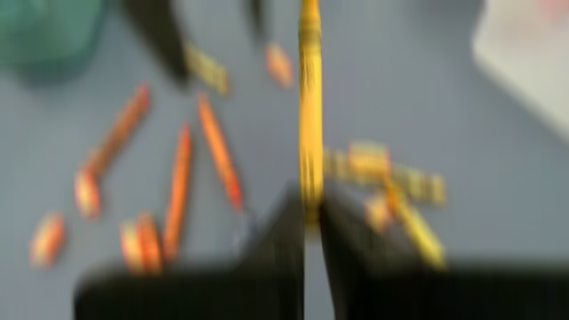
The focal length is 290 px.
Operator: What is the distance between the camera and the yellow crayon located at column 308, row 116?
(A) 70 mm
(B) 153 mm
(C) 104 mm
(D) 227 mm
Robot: (C)
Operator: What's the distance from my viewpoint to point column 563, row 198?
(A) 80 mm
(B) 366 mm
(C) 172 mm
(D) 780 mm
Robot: (C)
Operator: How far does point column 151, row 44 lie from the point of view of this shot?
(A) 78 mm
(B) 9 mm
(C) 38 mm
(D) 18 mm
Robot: (A)
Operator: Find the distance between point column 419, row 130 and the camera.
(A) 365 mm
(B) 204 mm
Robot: (B)
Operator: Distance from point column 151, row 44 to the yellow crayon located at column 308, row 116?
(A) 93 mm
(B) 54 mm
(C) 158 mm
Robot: (B)
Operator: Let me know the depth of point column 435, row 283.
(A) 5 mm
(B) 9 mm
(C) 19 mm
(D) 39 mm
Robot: (D)
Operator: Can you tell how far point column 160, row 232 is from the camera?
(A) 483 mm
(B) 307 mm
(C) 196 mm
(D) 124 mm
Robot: (C)
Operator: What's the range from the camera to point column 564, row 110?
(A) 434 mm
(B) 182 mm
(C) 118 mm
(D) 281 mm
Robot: (B)
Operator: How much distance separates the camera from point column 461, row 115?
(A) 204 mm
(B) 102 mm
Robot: (A)
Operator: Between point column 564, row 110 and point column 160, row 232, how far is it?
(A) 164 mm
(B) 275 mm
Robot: (B)
